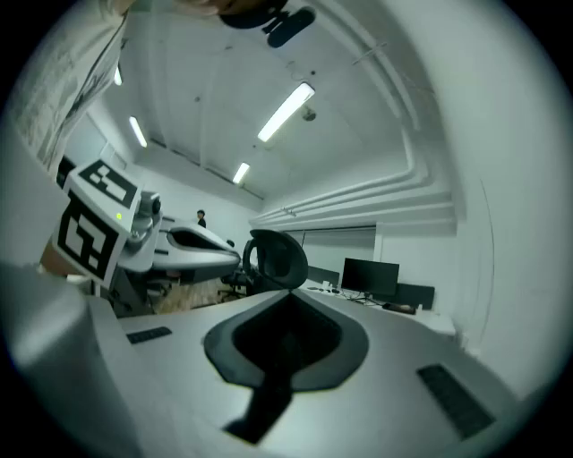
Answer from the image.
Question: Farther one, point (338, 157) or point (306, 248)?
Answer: point (306, 248)

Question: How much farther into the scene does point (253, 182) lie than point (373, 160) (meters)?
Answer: 2.58

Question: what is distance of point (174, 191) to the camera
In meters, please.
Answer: 3.47

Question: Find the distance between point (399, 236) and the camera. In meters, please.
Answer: 1.39

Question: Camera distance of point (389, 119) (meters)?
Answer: 1.40

